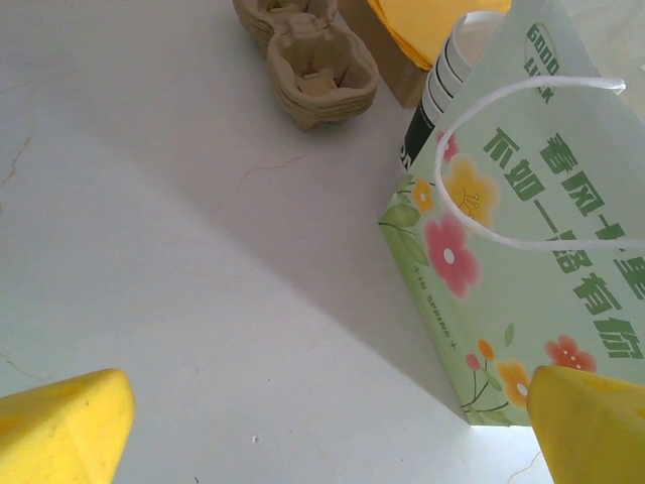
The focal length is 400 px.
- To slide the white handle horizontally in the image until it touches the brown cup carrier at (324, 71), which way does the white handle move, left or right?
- Left
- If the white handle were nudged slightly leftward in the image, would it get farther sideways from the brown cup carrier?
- No
